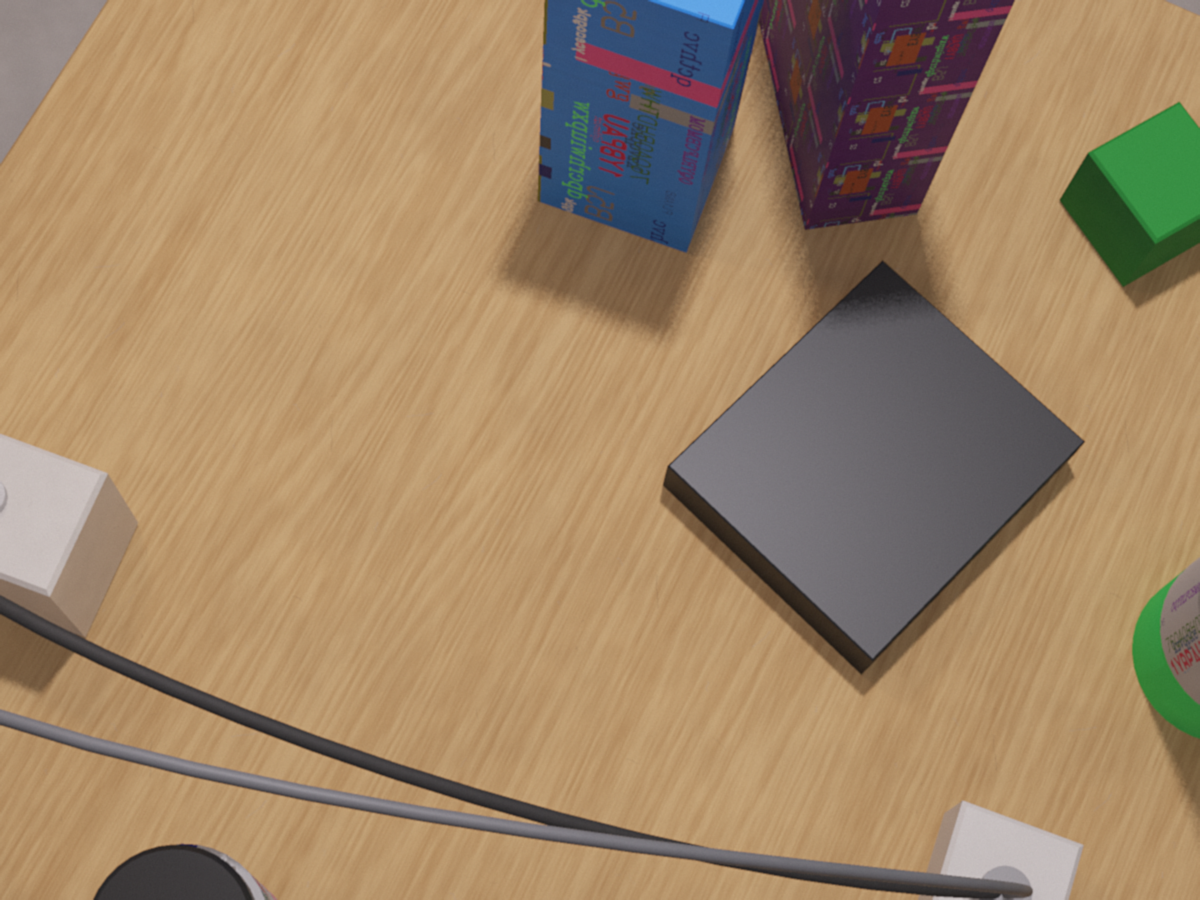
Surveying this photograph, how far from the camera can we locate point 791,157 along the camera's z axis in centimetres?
92.9

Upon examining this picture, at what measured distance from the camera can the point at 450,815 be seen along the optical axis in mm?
563

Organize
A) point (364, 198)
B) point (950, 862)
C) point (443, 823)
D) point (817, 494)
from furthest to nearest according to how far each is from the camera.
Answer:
1. point (364, 198)
2. point (817, 494)
3. point (950, 862)
4. point (443, 823)

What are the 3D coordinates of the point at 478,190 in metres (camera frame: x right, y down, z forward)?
(-0.057, -0.121, 0.924)

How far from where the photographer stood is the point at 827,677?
858mm

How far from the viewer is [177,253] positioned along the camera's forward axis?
0.907 m

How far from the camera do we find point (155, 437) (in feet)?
2.882

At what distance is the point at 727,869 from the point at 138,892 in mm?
261

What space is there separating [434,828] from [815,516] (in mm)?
208

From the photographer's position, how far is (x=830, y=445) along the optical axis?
861 mm

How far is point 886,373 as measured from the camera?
2.862ft

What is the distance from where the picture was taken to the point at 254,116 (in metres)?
0.930

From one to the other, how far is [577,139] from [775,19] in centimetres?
13.2

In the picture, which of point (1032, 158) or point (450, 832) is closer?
point (450, 832)

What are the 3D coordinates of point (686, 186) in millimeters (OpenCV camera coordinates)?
(37, -114, 856)

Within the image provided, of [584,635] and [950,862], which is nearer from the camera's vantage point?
[950,862]

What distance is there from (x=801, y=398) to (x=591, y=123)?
0.494 feet

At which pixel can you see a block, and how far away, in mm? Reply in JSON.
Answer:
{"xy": [1140, 194], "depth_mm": 881}
